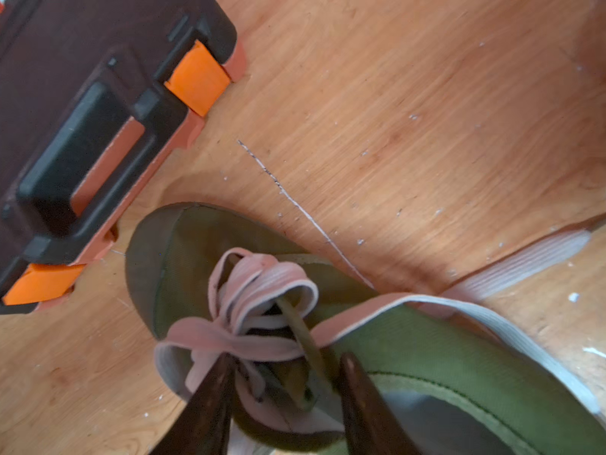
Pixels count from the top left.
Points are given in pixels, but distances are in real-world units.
Between the point at [499, 167] and the point at [228, 152], the distance is 0.181 m.
Comparing the point at [206, 369] and the point at [394, 110], the smaller distance from the camera belongs to the point at [206, 369].
Looking through the camera, the point at [499, 167] is about 0.160 m away.
In the comparison between the point at [128, 71] and the point at [527, 423], the closer to the camera is the point at [527, 423].
The photo places the point at [228, 152] at a depth of 0.198 m.
